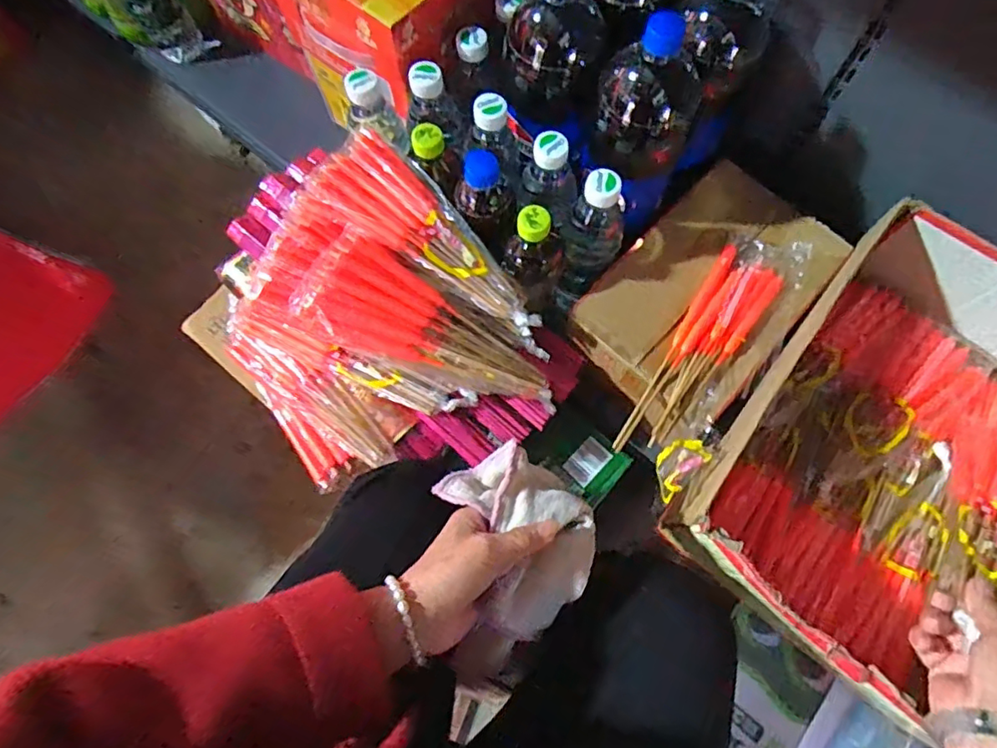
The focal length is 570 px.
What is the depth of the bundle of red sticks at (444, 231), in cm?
56.1
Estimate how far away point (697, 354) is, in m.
0.557
